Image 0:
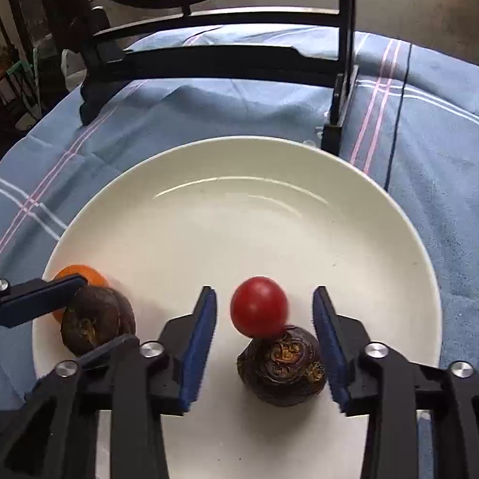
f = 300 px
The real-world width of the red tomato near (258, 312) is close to 2.8cm.
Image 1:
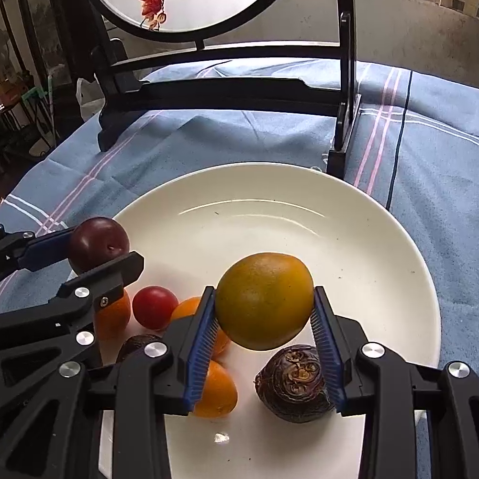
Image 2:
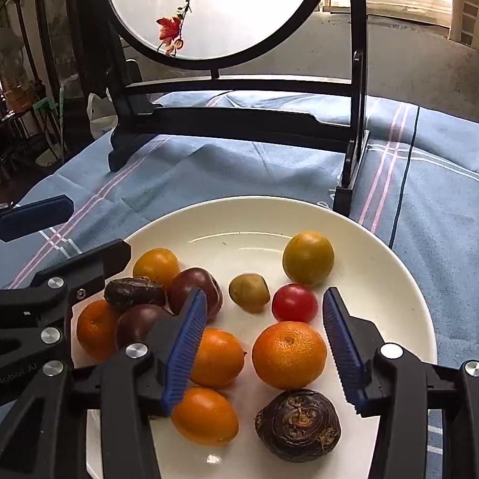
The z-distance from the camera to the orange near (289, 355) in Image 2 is 14.7cm.
